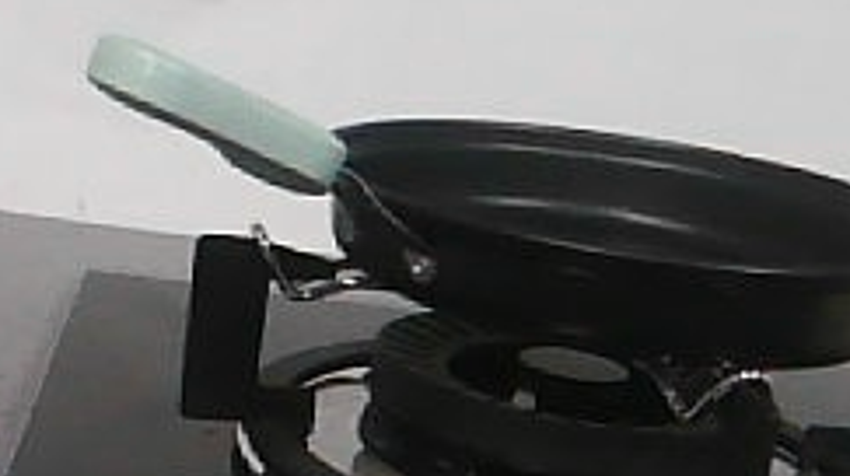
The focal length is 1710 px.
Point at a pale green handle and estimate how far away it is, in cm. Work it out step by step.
Pixel: (278, 145)
Opposite edges: (93, 52), (337, 174)
Size in pixels = sqrt((337 - 93)^2 + (174 - 52)^2) = 273 px
True size: about 6.2 cm
Distance from the camera = focal length * true size / size in pixels = 1710 * 6.2 / 273 = 38.8 cm
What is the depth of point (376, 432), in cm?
45.1
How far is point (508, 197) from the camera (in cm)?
51.4
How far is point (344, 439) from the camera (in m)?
0.455
